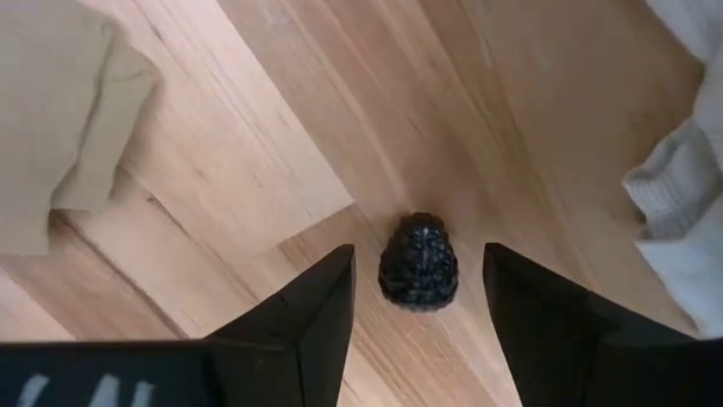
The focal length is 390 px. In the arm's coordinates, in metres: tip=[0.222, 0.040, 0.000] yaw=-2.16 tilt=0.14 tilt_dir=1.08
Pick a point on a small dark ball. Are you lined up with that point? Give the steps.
Small dark ball: pixel (419, 260)
Going straight down, the gripper lands at: (424, 259)
Gap right in the image ~ -0.001 m
Gap up in the image ~ 0.000 m
Image right, in the arm's axes = (cos(yaw), sin(yaw)) = (cos(-2.16), sin(-2.16)) = (-0.556, -0.831)
Image up, in the arm's axes = (-sin(yaw), cos(yaw)) = (0.831, -0.556)
Move = gap right * image right + gap up * image up = -0.001 * (-0.556, -0.831) + 0.000 * (0.831, -0.556) = (0.001, 0.001) m
Goal = tip + move = (0.222, 0.040) + (0.001, 0.001) = (0.223, 0.041) m
Distance to move = sqrt(0.001**2 + 0.001**2) = 0.001 m
Lined up (within 0.02 m)? 0.001 < 0.02, so yes
